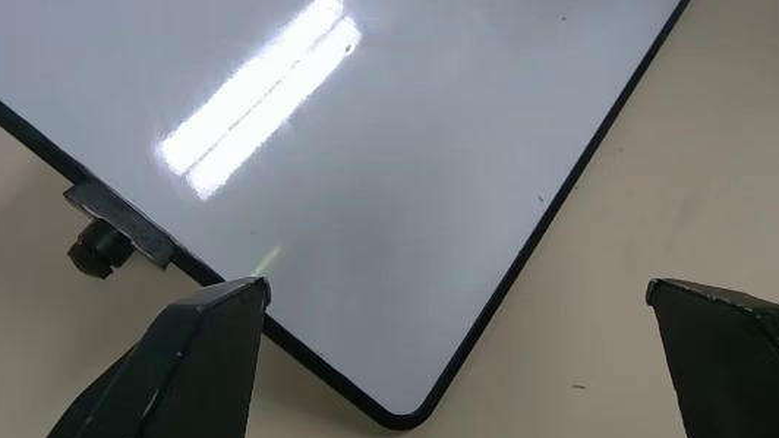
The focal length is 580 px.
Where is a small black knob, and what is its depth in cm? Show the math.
Position in the image: (92, 249)
Opposite edges: (79, 270), (118, 231)
Apparent size = √((118 - 79)² + (270 - 231)²) = 55 px
True size ≈ 1.3 cm
Depth = focal length · true size / apparent size = 580 · 1.3 / 55 = 13.7 cm
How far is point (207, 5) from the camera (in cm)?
16.1
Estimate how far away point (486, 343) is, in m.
0.191
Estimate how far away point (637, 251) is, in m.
0.201
